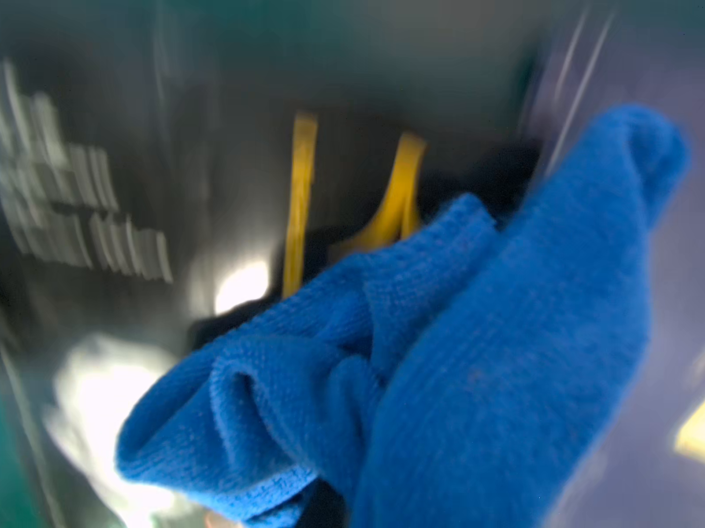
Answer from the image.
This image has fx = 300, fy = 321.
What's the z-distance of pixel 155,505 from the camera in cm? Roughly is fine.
Estimated at 13 cm.
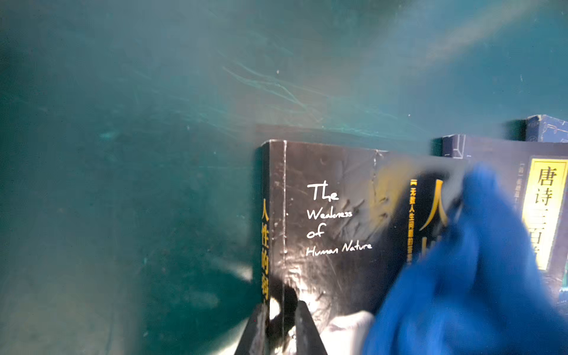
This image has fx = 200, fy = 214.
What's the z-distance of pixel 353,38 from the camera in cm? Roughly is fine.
Estimated at 11 cm.
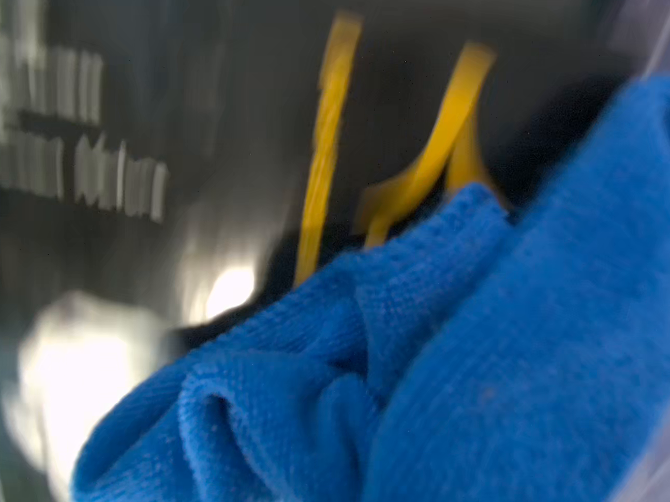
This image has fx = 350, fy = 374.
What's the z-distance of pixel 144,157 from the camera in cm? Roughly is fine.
Estimated at 8 cm.
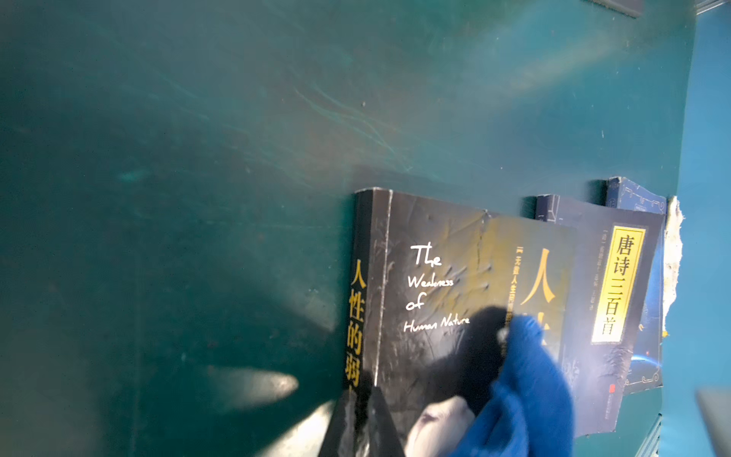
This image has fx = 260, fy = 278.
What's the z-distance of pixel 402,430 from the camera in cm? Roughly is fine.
Estimated at 10 cm.
